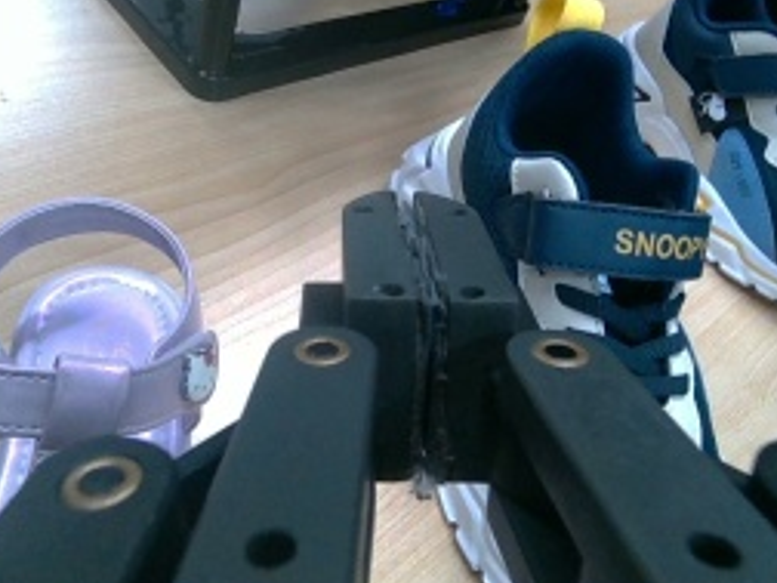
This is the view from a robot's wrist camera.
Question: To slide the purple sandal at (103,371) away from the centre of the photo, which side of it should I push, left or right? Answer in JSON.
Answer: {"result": "right"}

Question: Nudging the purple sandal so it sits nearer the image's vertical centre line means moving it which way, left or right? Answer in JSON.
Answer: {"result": "right"}

